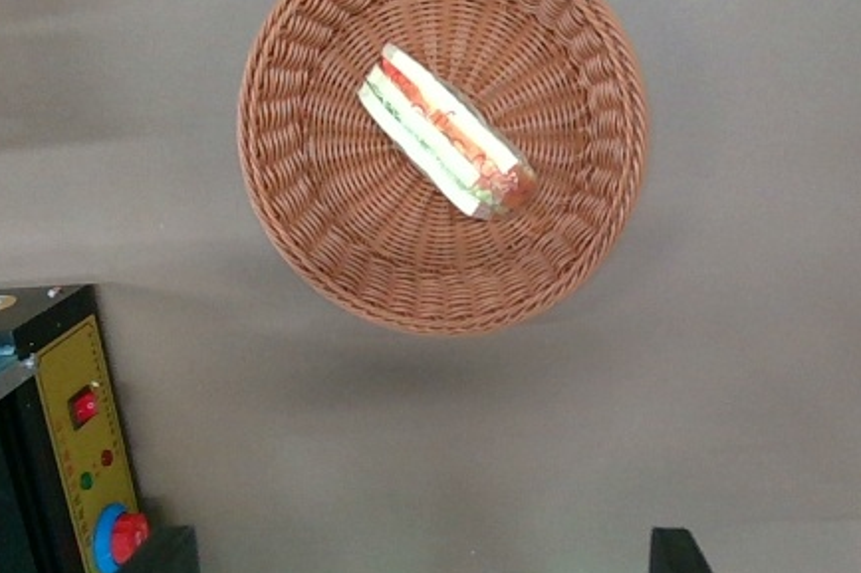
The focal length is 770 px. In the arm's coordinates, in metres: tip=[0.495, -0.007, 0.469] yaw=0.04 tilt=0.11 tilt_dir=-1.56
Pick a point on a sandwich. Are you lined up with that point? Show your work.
Sandwich: pixel (447, 135)
Spot straight below the gripper: (470, 196)
Gap right in the picture ≈ -0.013 m
Gap up in the picture ≈ 0.056 m
Picture right, in the arm's axes = (cos(yaw), sin(yaw)) = (cos(0.04), sin(0.04)) = (0.999, 0.040)
Picture up, in the arm's axes = (-sin(yaw), cos(yaw)) = (-0.040, 0.999)
Move = gap right × picture right + gap up × picture up = -0.013 × (0.999, 0.040) + 0.056 × (-0.040, 0.999) = (-0.015, 0.055) m
Target = tip + move = (0.495, -0.007) + (-0.015, 0.055) = (0.480, 0.048) m
Distance to move = √((-0.015)² + 0.055²) = 0.057 m
Lined up (within 0.02 m)? 0.057 ≥ 0.02, so no
